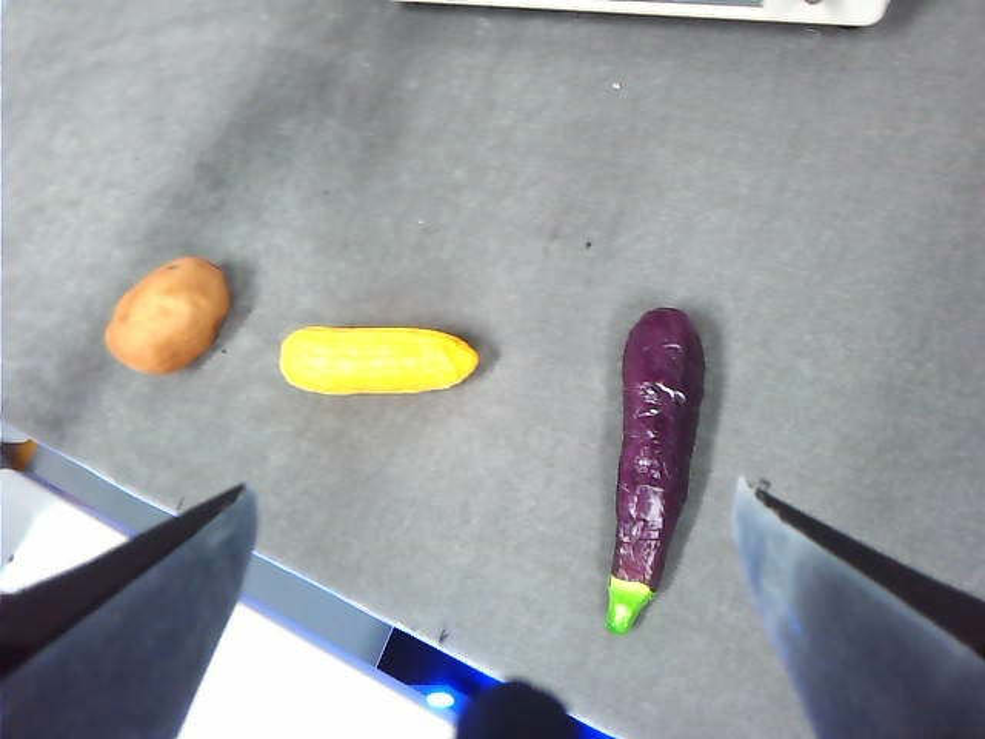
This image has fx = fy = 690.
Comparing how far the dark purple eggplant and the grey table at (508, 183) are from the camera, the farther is the grey table.
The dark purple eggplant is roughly 3.6cm across.
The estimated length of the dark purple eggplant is 15.2cm.
